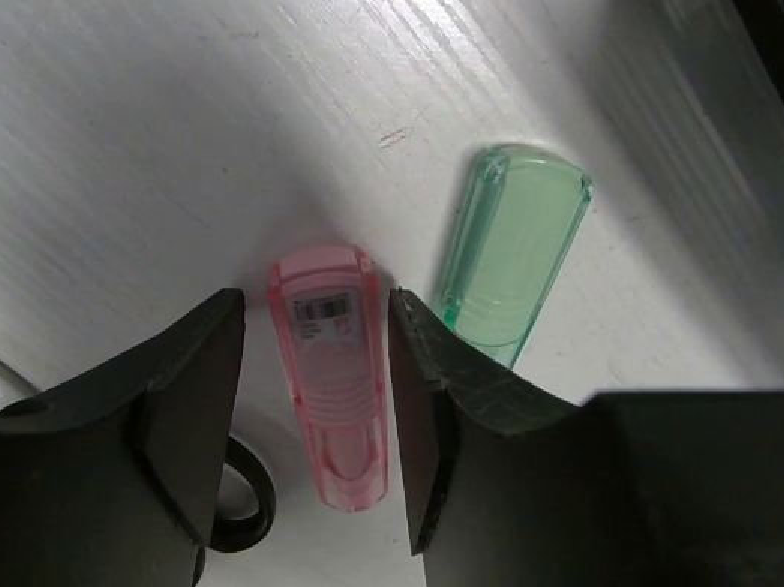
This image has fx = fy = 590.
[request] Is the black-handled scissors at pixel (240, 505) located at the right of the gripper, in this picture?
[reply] no
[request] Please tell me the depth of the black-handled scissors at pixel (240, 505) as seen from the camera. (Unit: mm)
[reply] 180
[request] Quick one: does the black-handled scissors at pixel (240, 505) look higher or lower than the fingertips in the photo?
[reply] lower
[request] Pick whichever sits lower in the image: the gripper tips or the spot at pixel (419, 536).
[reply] the spot at pixel (419, 536)
